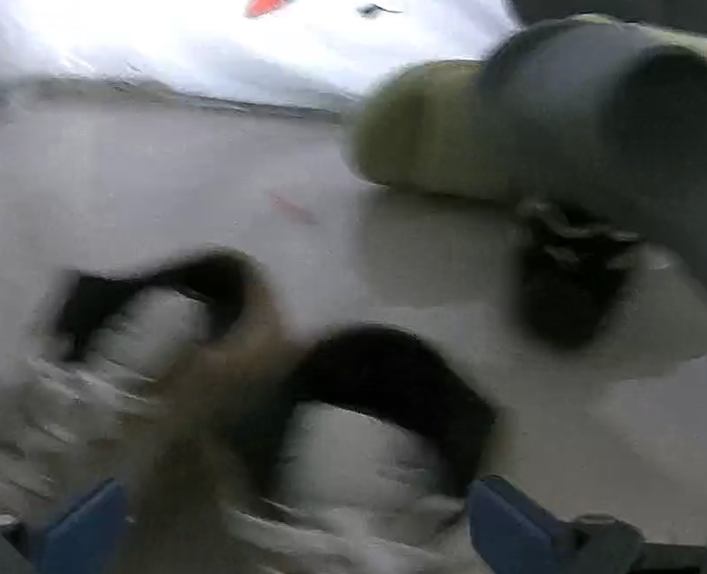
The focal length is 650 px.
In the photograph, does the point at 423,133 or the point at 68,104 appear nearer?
the point at 423,133

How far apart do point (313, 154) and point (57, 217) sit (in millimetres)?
230

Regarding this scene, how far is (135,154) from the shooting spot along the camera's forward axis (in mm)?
610

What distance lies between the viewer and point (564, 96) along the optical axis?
11.59 inches

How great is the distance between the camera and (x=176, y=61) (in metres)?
0.729

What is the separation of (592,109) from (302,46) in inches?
16.90

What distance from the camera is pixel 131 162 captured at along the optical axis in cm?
59.0

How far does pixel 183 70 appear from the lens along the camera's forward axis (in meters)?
0.733

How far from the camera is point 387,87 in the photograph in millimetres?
460

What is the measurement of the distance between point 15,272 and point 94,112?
1.100ft

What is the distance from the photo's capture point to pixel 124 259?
455 millimetres

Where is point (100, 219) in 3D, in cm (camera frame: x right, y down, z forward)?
(-20.5, -5.7, 50.7)

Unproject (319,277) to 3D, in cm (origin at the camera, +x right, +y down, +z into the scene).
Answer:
(-2.2, -0.6, 42.0)

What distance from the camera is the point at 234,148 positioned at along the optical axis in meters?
0.596

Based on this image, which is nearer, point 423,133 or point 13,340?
point 13,340

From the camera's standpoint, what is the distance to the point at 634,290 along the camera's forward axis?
0.393m

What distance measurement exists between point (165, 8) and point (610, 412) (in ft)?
2.089

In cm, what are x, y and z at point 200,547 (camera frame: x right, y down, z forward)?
(-6.5, 11.3, 26.4)

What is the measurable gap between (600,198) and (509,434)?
12.3 centimetres

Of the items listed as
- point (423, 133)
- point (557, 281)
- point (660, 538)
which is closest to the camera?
point (660, 538)

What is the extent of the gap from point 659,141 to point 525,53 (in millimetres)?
98

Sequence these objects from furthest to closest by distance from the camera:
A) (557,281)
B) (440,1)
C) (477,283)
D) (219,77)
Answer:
(219,77), (440,1), (477,283), (557,281)

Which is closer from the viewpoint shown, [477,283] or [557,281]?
[557,281]
